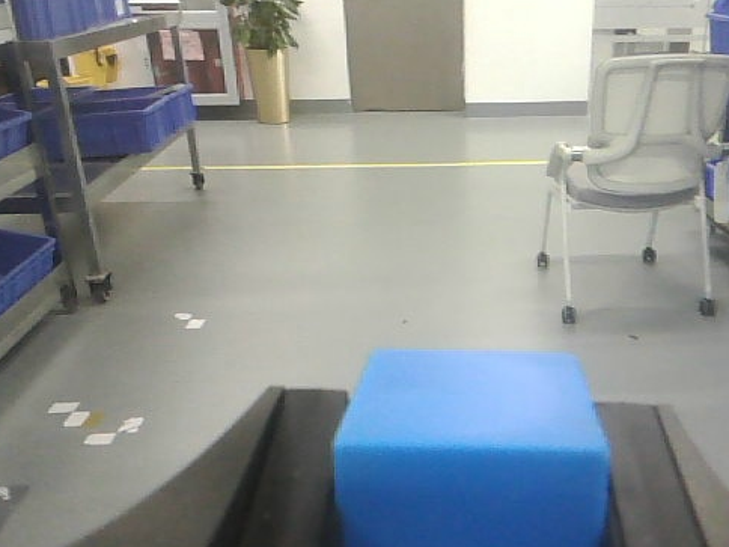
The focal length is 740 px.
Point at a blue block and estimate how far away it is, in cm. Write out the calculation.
Location: (473, 454)
Edges: (339, 509), (604, 516)
Size in the image = sqrt((604 - 339)**2 + (516 - 509)**2) = 265 px
Actual size ~ 3.2 cm
Depth = focal length * actual size / size in the image = 740 * 3.2 / 265 = 8.9 cm
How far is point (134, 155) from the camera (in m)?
3.017
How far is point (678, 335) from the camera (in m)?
2.296
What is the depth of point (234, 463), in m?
0.092
